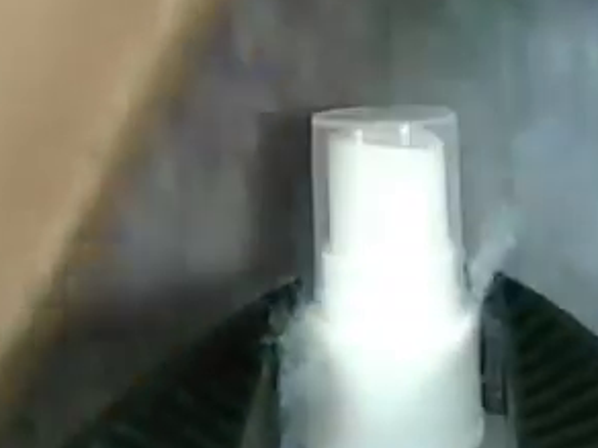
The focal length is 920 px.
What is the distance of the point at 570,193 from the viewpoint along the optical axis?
0.121 meters

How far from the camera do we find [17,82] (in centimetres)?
12.4

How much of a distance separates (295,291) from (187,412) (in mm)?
29

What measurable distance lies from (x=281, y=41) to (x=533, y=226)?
4.2 centimetres

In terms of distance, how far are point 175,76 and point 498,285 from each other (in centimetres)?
5.2

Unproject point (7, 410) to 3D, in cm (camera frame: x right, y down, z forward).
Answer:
(-4.4, 2.8, 14.4)

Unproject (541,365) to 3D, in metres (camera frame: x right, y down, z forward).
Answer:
(0.028, 0.016, 0.105)

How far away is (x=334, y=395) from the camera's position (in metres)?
0.114

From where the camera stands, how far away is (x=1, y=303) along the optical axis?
0.449 ft

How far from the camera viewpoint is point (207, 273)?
133mm

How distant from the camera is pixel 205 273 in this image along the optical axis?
133mm

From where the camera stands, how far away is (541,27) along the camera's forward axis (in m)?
0.113

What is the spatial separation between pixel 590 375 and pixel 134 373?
0.223 ft

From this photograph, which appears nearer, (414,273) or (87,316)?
(414,273)

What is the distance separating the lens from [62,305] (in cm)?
13.7

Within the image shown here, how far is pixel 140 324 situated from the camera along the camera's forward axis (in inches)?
5.39

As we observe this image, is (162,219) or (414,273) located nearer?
(414,273)

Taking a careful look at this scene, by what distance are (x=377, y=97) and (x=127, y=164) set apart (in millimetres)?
35

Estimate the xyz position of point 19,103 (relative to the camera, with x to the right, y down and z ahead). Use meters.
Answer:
(-0.037, -0.016, 0.125)
